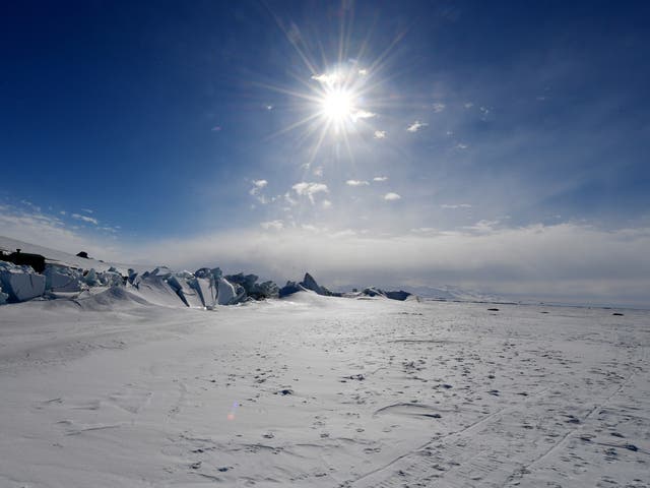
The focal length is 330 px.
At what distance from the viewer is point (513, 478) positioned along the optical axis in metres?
3.64

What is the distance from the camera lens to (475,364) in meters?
9.20

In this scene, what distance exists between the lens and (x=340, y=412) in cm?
563

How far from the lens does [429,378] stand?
25.2 ft

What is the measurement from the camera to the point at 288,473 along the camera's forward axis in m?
3.73

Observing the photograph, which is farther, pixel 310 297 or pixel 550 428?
pixel 310 297

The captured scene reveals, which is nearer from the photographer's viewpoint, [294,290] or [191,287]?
[191,287]

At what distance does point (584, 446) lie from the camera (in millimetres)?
4406

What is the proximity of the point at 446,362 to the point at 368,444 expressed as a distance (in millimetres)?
5781

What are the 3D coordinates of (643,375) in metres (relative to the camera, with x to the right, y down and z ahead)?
(8.00, 3.30, 8.38)

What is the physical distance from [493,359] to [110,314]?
1671cm

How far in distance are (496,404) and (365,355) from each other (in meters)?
4.83

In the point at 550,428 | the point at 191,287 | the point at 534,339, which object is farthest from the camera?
the point at 191,287

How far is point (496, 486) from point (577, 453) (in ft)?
5.12

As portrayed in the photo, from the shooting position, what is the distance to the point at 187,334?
45.1ft

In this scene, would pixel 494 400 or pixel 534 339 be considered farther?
pixel 534 339

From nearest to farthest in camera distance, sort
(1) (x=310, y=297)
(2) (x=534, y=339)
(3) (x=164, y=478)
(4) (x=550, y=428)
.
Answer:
1. (3) (x=164, y=478)
2. (4) (x=550, y=428)
3. (2) (x=534, y=339)
4. (1) (x=310, y=297)

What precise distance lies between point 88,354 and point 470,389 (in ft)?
32.9

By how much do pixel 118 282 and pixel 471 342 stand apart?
2232 centimetres

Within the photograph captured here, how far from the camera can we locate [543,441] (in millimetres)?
4535

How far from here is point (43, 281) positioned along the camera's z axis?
18.1m

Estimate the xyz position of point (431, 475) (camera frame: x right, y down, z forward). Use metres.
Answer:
(1.19, 2.58, 3.72)

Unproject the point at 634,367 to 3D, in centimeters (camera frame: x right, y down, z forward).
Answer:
(870, 347, 938)
